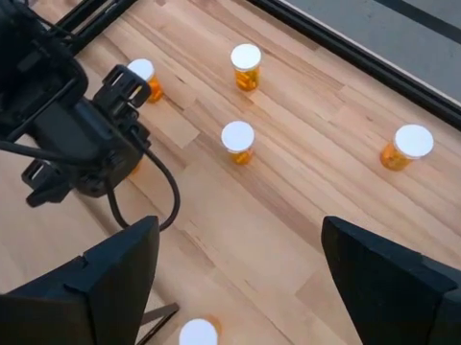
* **the round white cap at x=414, y=142 side relative to gripper (left/right):** right
* **lens-to-round white cap at x=414, y=142 distance (centimeters):** 39.3
